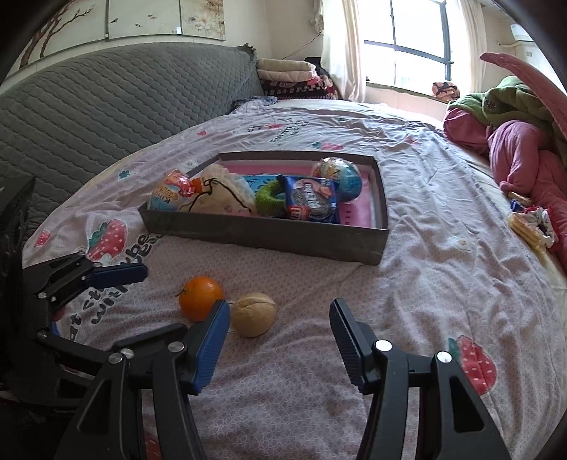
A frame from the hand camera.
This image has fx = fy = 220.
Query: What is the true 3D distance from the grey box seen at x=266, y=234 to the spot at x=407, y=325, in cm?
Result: 14.4 centimetres
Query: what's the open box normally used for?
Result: storing or carrying small items
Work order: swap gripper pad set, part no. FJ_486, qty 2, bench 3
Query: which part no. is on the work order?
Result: FJ_486
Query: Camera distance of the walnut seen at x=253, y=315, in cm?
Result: 14.1 centimetres
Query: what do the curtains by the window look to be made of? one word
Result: fabric
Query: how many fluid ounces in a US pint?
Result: 16 fl oz
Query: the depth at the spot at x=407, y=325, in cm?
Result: 13.3 centimetres
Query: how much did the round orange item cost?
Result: Can't tell its price from a photo.
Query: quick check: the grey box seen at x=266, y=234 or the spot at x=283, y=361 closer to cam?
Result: the spot at x=283, y=361
